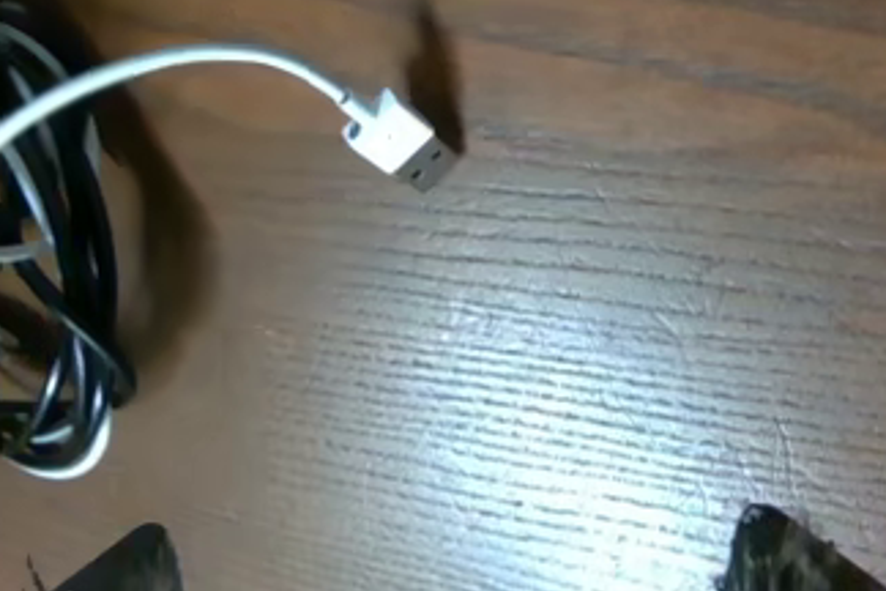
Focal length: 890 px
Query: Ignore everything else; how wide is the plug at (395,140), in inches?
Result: 0.6 inches
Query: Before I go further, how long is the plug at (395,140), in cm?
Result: About 2.5 centimeters.
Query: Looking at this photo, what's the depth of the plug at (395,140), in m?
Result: Maybe 0.189 meters.
